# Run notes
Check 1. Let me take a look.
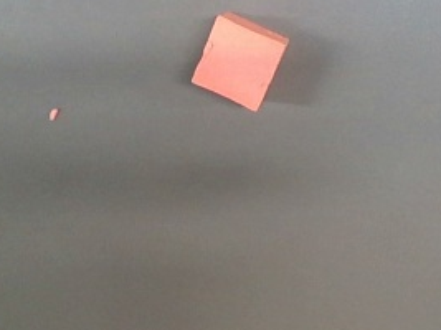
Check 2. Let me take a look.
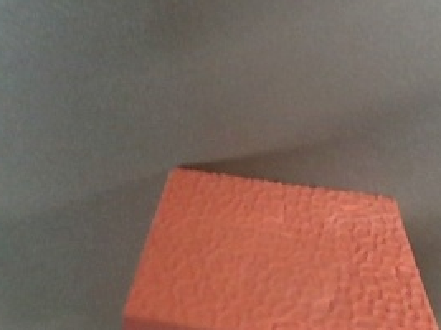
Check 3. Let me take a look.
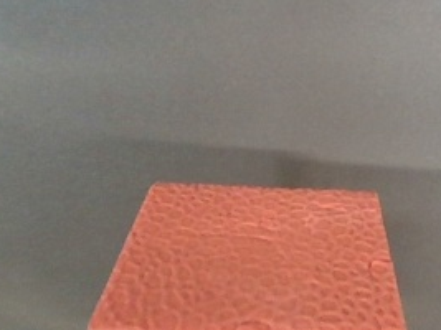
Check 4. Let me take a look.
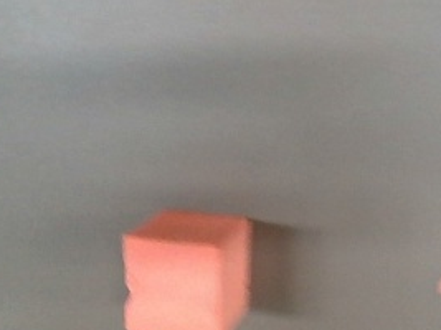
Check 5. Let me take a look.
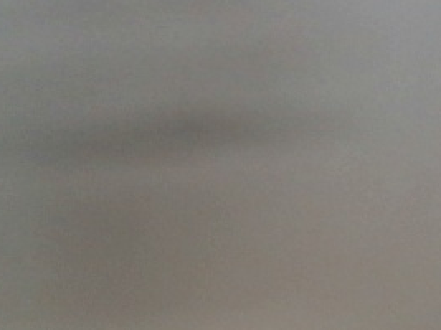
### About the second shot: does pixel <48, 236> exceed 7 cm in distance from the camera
yes

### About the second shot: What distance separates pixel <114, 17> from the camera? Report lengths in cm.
The range from the camera to pixel <114, 17> is 15.4 cm.

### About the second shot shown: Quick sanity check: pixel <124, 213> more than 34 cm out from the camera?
no

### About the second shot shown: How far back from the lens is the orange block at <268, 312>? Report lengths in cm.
The distance between the camera and the orange block at <268, 312> comes out to 12.4 cm.

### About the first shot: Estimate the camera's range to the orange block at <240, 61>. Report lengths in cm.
The distance between the camera and the orange block at <240, 61> comes out to 51.8 cm.

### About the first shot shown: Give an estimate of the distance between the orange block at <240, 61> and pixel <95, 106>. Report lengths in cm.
The real-world distance between the orange block at <240, 61> and pixel <95, 106> is approximately 16.9 cm.

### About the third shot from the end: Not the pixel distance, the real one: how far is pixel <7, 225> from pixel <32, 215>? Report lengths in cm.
The estimated distance from pixel <32, 215> to pixel <7, 225> is 1.1 cm.

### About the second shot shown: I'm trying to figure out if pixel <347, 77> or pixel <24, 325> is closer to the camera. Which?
In the comparison between pixel <347, 77> and pixel <24, 325>, the closer to the camera is pixel <347, 77>.

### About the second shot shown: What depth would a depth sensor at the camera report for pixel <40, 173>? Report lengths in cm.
The z-distance from the camera to pixel <40, 173> is 17.6 cm.

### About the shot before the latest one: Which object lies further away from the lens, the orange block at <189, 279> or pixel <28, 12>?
Between pixel <28, 12> and the orange block at <189, 279>, the one that lies farther from the camera is pixel <28, 12>.

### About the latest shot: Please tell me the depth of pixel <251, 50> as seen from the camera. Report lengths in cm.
Measured from the camera, pixel <251, 50> is 50.5 cm away.

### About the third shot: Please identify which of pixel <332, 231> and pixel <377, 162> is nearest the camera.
For pixel <332, 231> versus pixel <377, 162>, closer to the camera is pixel <332, 231>.

